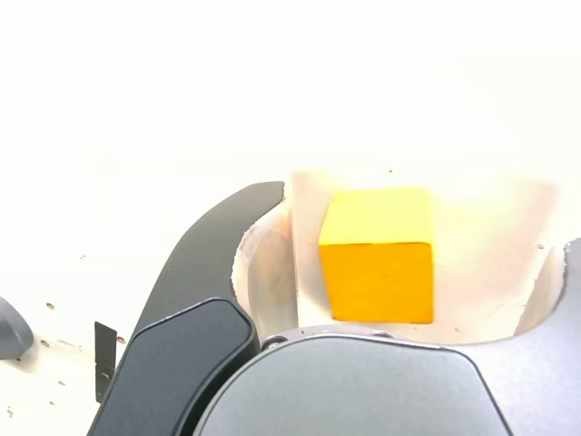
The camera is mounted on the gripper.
Work out how far the spot at pixel 318,41 is from the camera's viewpoint. (in inches) Answer in a sentence.
It's about 5.2 inches away.
How far from the camera would you say the spot at pixel 473,22 is? (in inches) Tell me briefly.
Roughly 4.6 inches from the viewpoint.
What's the range from the camera to the spot at pixel 77,375? (in inches) Tell me briefly.
Looks like 13.6 inches.
